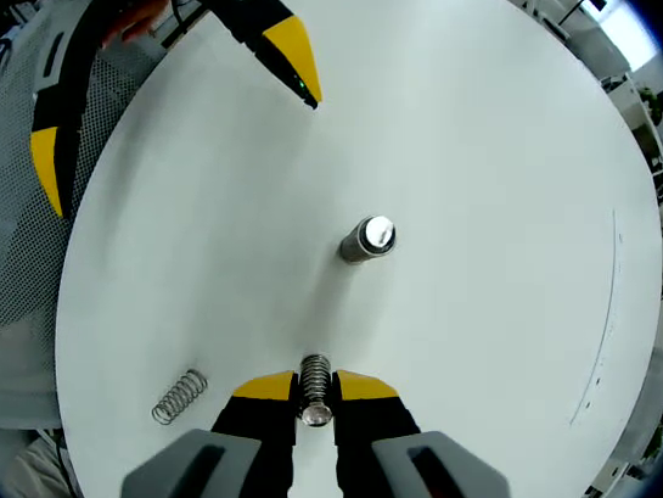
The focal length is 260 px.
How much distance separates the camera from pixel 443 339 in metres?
0.151

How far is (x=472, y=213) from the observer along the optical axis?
162 millimetres

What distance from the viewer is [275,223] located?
0.149m

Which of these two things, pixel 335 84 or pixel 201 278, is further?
pixel 335 84

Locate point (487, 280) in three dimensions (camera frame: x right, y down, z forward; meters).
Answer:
(0.111, 0.022, 0.158)

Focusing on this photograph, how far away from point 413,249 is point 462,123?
0.117 metres

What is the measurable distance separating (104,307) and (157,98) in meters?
0.175

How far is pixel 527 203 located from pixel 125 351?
335 millimetres

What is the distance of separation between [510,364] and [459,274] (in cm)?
9.4

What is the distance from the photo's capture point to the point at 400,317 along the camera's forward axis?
150 mm

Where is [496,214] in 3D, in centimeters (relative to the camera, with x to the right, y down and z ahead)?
(12.5, -2.6, 16.4)

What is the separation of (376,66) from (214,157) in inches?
5.79

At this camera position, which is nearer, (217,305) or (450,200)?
(217,305)

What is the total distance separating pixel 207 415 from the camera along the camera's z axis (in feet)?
0.431

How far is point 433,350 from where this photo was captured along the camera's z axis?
0.149 m

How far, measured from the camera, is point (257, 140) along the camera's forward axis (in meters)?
0.154

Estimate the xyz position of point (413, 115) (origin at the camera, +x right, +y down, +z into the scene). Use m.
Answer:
(0.062, -0.100, 0.167)

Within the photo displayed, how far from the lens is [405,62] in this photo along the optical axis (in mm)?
174

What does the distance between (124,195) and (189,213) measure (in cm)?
6.4

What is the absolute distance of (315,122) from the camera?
6.26 inches

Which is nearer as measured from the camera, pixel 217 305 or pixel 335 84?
pixel 217 305
